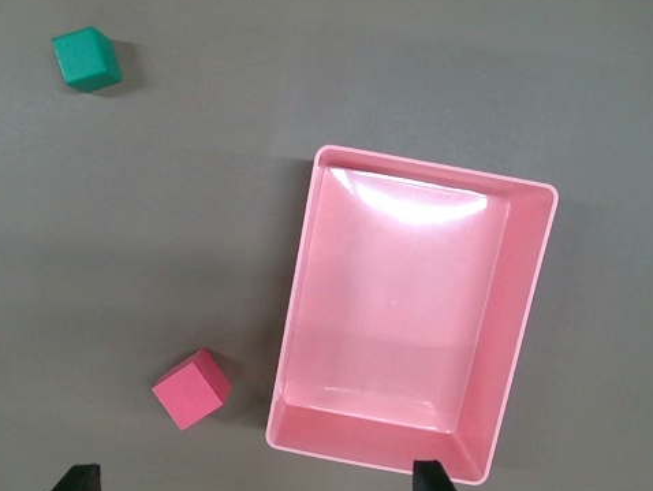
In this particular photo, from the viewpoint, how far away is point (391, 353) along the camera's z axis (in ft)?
2.096

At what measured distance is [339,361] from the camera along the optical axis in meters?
0.640

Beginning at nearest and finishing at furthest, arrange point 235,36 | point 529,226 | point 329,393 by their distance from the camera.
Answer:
point 529,226 < point 235,36 < point 329,393

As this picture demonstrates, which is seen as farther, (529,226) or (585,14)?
(585,14)

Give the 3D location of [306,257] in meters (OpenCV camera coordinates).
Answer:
(-0.023, 0.015, 0.607)

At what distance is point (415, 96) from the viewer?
0.612 m

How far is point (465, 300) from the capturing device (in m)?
0.632

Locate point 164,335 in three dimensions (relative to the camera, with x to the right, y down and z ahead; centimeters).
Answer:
(-20.0, 11.2, 63.7)

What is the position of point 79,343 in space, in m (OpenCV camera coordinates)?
(-0.309, 0.123, 0.638)

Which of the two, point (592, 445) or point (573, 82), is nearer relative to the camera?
point (573, 82)

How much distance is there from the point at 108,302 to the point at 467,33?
1.712 ft

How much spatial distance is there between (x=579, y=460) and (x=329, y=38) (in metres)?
0.586

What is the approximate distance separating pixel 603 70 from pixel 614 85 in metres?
0.021

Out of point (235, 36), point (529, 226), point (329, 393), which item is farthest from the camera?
point (329, 393)

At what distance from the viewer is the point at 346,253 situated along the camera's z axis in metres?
0.627

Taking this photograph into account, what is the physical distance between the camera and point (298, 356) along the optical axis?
639 mm

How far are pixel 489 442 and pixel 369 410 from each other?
14.9cm

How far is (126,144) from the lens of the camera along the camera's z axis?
2.020 ft

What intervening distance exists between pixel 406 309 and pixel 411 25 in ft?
1.052

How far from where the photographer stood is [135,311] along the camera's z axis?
0.634 m

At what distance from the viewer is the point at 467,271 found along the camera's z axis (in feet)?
2.064

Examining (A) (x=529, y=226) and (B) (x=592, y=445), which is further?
(B) (x=592, y=445)

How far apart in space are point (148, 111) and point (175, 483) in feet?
1.530
